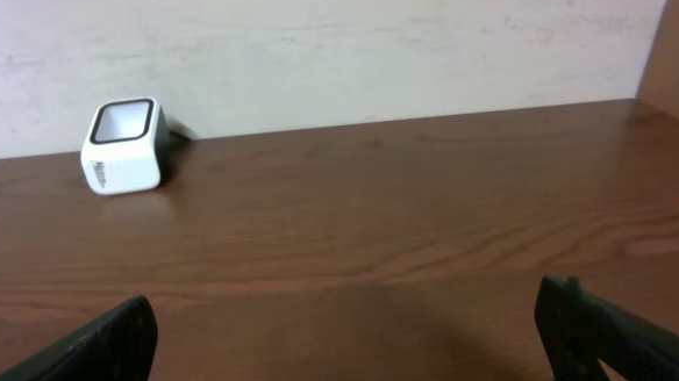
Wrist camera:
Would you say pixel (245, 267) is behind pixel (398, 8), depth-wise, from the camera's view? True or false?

false

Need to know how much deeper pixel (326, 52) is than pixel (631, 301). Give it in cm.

Looks like 25.8 cm.

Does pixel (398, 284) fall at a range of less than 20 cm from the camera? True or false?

false

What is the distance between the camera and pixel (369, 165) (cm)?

That's 49.0 cm.

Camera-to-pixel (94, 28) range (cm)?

I'd estimate 50.2 cm.

